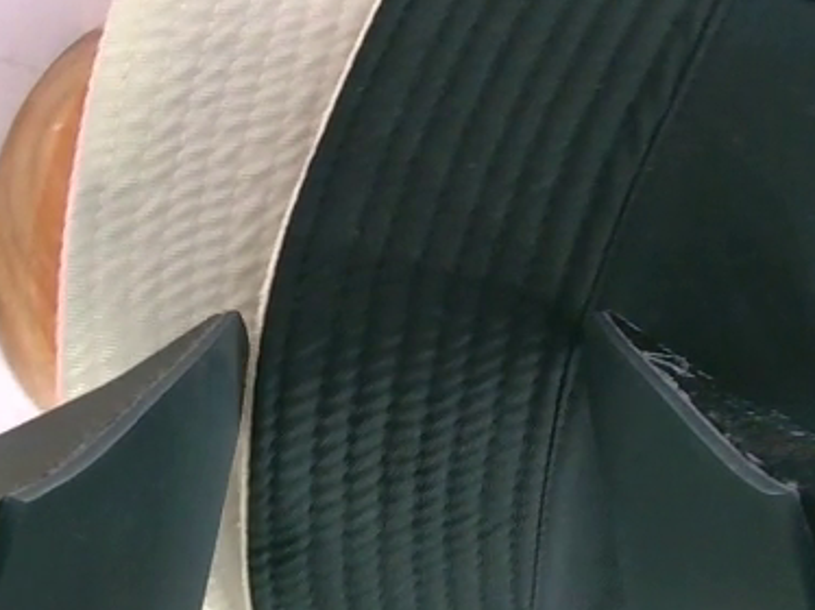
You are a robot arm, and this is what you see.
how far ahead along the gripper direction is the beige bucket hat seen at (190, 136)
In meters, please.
Roughly 0.030 m ahead of the tips.

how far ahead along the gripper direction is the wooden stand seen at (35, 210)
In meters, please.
Roughly 0.079 m ahead of the tips.

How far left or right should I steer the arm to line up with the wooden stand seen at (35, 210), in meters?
Should be 0.098 m to the left.

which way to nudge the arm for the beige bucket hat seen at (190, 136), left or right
Left for the beige bucket hat seen at (190, 136).

